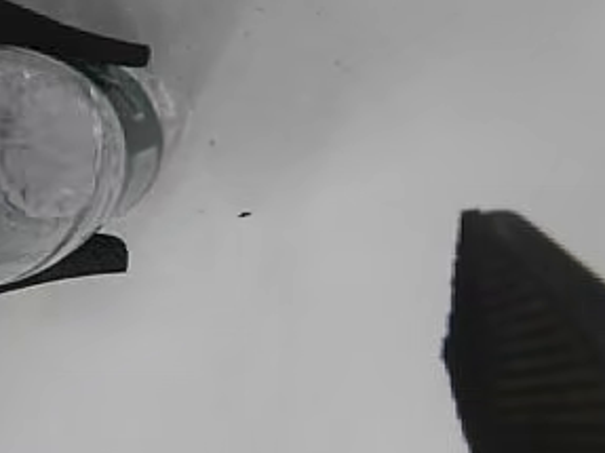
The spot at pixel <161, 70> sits 341 mm from the camera.
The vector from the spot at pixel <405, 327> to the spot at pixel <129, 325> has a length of 93 mm.
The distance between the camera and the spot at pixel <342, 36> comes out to 337 mm.
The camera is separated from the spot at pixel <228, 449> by 369 mm.
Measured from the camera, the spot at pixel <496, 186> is 346 mm away.
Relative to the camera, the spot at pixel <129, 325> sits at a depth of 361 mm.
